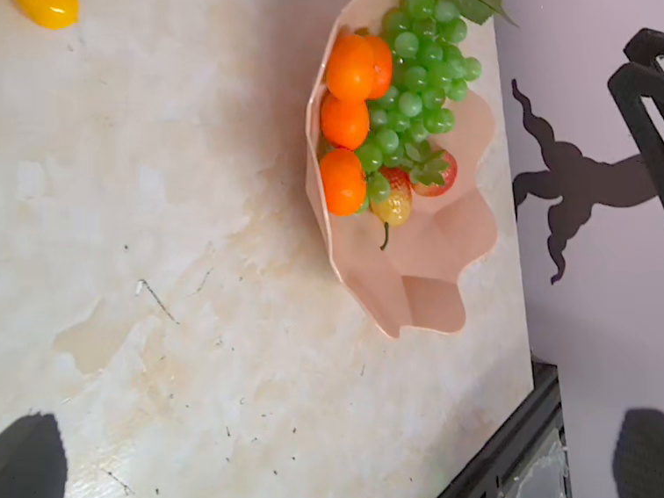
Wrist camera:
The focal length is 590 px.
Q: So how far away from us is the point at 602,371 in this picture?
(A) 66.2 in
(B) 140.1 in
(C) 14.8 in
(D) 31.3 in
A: (D) 31.3 in
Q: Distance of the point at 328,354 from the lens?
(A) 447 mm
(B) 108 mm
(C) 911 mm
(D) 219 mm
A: (A) 447 mm
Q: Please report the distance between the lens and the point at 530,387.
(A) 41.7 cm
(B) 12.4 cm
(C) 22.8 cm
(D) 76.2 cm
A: (D) 76.2 cm
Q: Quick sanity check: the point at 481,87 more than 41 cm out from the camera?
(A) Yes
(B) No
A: (A) Yes
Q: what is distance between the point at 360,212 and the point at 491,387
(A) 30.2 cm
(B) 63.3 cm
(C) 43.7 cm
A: (A) 30.2 cm
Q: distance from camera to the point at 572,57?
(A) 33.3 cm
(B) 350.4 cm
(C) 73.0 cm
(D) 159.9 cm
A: (C) 73.0 cm
